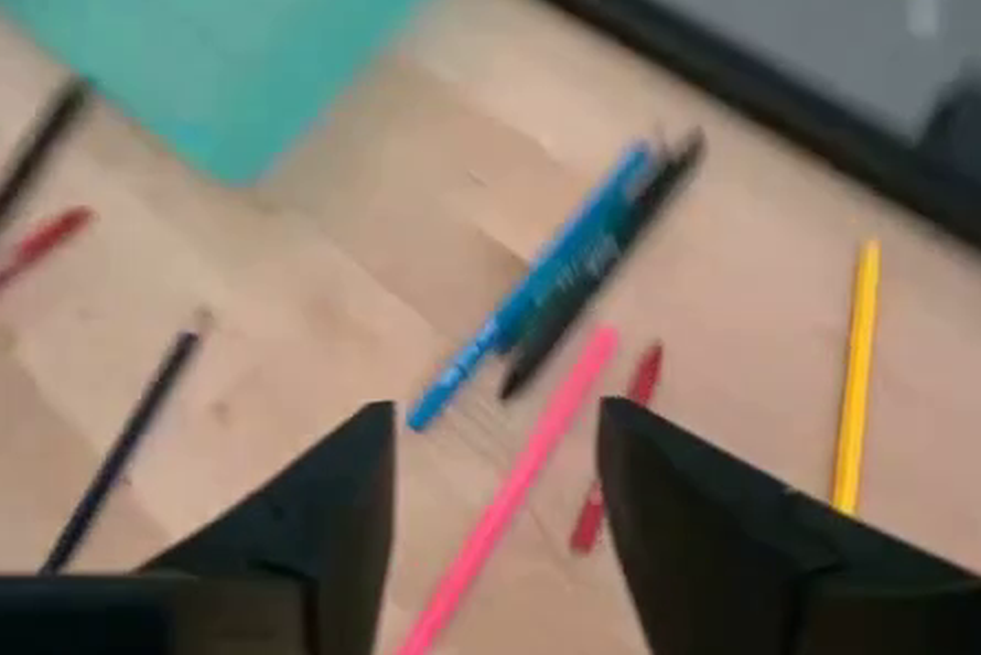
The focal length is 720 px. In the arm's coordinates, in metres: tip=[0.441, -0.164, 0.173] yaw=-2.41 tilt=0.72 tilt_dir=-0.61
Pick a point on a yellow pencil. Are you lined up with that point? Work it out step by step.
Yellow pencil: at (854, 369)
Going straight down, the gripper lands at: (545, 505)
Error right in the image ≈ 0.121 m
Error up in the image ≈ 0.049 m
Image right, in the arm's axes = (cos(yaw), sin(yaw)) = (cos(-2.41), sin(-2.41)) = (-0.744, -0.668)
Image up, in the arm's axes = (-sin(yaw), cos(yaw)) = (0.668, -0.744)
Move = error right × image right + error up × image up = 0.121 × (-0.744, -0.668) + 0.049 × (0.668, -0.744) = (-0.057, -0.117) m
Target = tip + move = (0.441, -0.164) + (-0.057, -0.117) = (0.384, -0.281) m
Length of the move = √((-0.057)² + (-0.117)²) = 0.130 m
Lined up (within 0.02 m)? 0.130 ≥ 0.02, so no
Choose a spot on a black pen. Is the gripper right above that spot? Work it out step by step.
Black pen: at (611, 259)
Going straight down, the gripper lands at: (545, 505)
Error right in the image ≈ 0.033 m
Error up in the image ≈ 0.101 m
Image right, in the arm's axes = (cos(yaw), sin(yaw)) = (cos(-2.41), sin(-2.41)) = (-0.744, -0.668)
Image up, in the arm's axes = (-sin(yaw), cos(yaw)) = (0.668, -0.744)
Move = error right × image right + error up × image up = 0.033 × (-0.744, -0.668) + 0.101 × (0.668, -0.744) = (0.043, -0.097) m
Target = tip + move = (0.441, -0.164) + (0.043, -0.097) = (0.484, -0.261) m
Length of the move = √(0.043² + (-0.097)²) = 0.106 m
Lined up (within 0.02 m)? 0.106 ≥ 0.02, so no
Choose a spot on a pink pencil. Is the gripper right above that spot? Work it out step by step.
Pink pencil: at (514, 488)
Going straight down, the gripper lands at: (545, 505)
Error right in the image ≈ -0.012 m
Error up in the image ≈ 0.006 m
Image right, in the arm's axes = (cos(yaw), sin(yaw)) = (cos(-2.41), sin(-2.41)) = (-0.744, -0.668)
Image up, in the arm's axes = (-sin(yaw), cos(yaw)) = (0.668, -0.744)
Move = error right × image right + error up × image up = -0.012 × (-0.744, -0.668) + 0.006 × (0.668, -0.744) = (0.013, 0.004) m
Target = tip + move = (0.441, -0.164) + (0.013, 0.004) = (0.454, -0.160) m
Length of the move = √(0.013² + 0.004²) = 0.014 m
Lined up (within 0.02 m)? 0.014 < 0.02, so yes
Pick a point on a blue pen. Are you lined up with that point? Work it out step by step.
Blue pen: at (538, 285)
Going straight down, the gripper lands at: (545, 505)
Error right in the image ≈ 0.002 m
Error up in the image ≈ 0.090 m
Image right, in the arm's axes = (cos(yaw), sin(yaw)) = (cos(-2.41), sin(-2.41)) = (-0.744, -0.668)
Image up, in the arm's axes = (-sin(yaw), cos(yaw)) = (0.668, -0.744)
Move = error right × image right + error up × image up = 0.002 × (-0.744, -0.668) + 0.090 × (0.668, -0.744) = (0.059, -0.068) m
Target = tip + move = (0.441, -0.164) + (0.059, -0.068) = (0.500, -0.232) m
Length of the move = √(0.059² + (-0.068)²) = 0.090 m
Lined up (within 0.02 m)? 0.090 ≥ 0.02, so no
